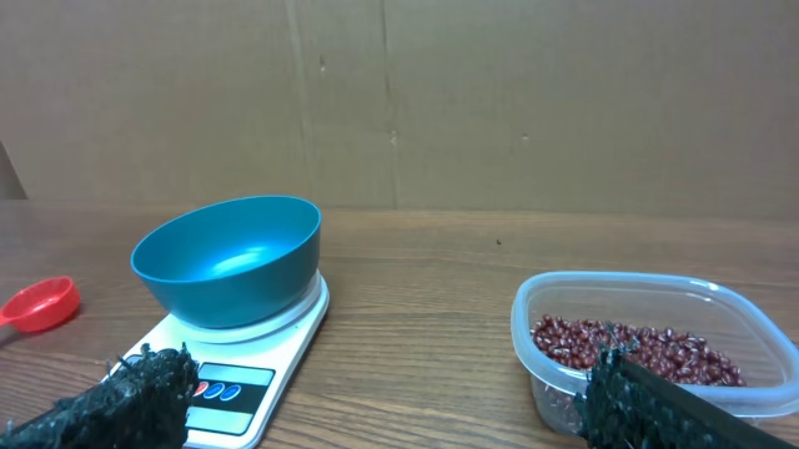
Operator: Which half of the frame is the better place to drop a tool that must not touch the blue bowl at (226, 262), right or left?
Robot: Right.
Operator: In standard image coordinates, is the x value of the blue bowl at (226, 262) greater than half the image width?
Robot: No.
